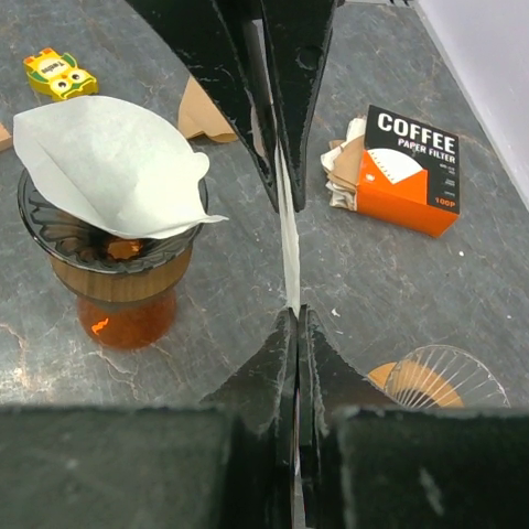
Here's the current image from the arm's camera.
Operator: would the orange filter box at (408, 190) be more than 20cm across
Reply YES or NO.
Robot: NO
